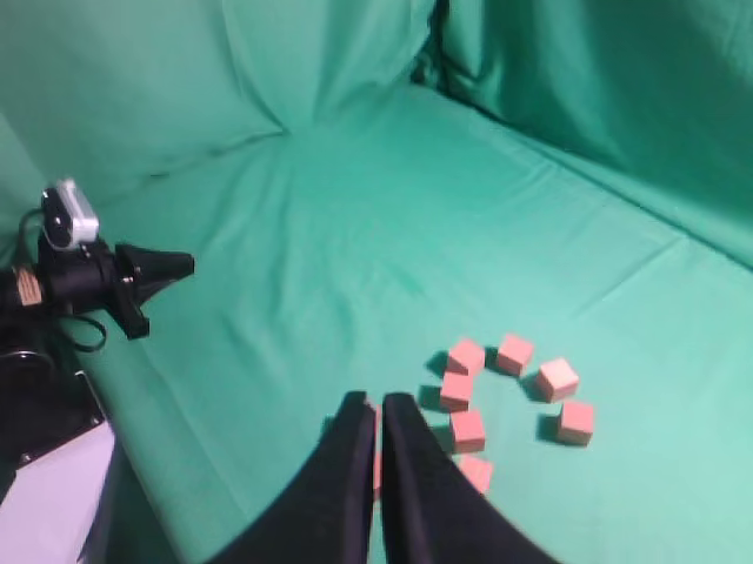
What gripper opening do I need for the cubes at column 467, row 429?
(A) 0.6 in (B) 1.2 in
(B) 1.2 in

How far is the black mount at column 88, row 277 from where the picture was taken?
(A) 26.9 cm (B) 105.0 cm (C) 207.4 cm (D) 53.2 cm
(D) 53.2 cm

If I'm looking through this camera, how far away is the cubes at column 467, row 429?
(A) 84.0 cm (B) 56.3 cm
(B) 56.3 cm

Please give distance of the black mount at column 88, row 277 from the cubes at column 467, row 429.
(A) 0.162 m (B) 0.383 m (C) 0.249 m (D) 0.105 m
(B) 0.383 m

